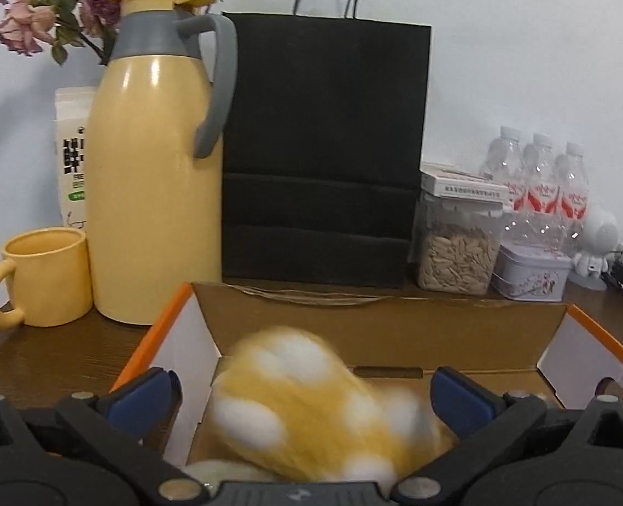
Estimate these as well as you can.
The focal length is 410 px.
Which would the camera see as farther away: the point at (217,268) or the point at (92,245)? point at (217,268)
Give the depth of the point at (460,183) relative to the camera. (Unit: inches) 16.9
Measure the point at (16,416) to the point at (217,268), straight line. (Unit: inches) 13.4
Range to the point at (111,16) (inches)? 13.2
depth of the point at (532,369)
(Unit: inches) 12.9
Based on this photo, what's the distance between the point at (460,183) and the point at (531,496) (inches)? 16.3
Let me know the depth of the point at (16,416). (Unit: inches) 2.7
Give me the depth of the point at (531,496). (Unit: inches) 2.0
